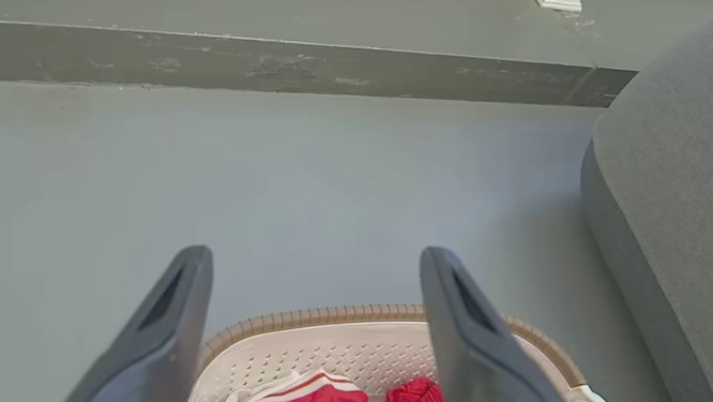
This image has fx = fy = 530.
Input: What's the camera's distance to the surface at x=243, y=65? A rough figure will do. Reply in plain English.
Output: The surface at x=243, y=65 sits about 59 cm away.
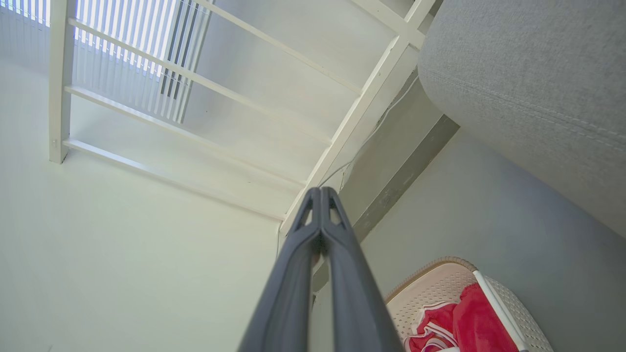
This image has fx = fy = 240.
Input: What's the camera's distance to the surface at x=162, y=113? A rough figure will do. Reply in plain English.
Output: The surface at x=162, y=113 sits about 90 cm away.
